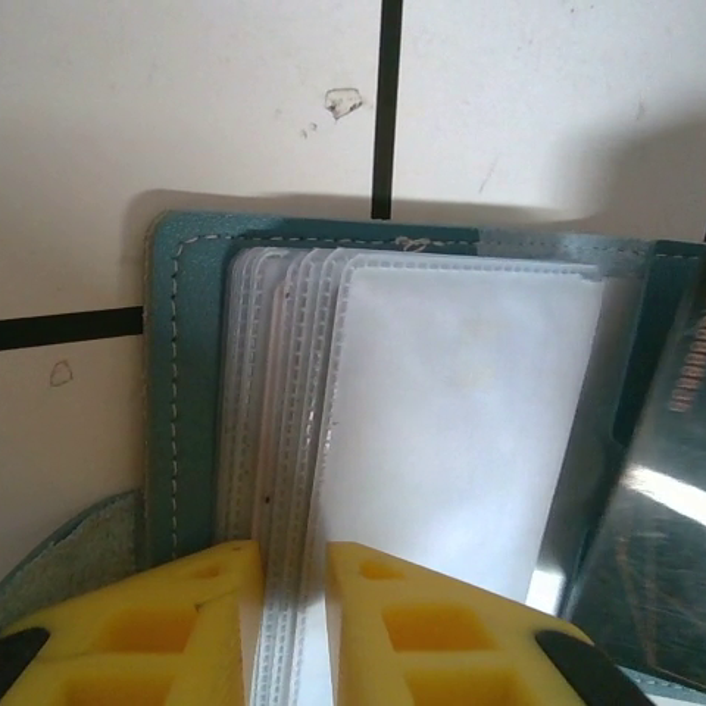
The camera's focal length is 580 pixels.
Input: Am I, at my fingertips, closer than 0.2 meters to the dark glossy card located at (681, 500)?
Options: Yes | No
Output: Yes
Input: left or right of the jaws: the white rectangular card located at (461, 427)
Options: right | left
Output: right
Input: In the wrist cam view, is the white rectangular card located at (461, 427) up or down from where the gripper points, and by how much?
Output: Up: 0.019 meters.
